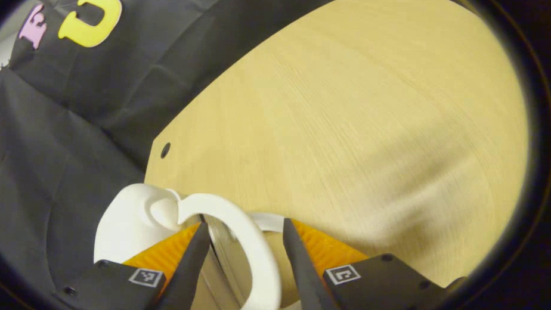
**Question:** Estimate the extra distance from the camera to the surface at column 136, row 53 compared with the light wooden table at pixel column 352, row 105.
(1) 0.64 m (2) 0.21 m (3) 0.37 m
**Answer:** 3

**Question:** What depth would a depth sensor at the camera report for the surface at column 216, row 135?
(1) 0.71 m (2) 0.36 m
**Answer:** 2

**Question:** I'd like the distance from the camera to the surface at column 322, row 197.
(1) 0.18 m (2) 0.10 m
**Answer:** 1

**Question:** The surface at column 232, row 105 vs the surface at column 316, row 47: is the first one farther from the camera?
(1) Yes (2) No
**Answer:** 1

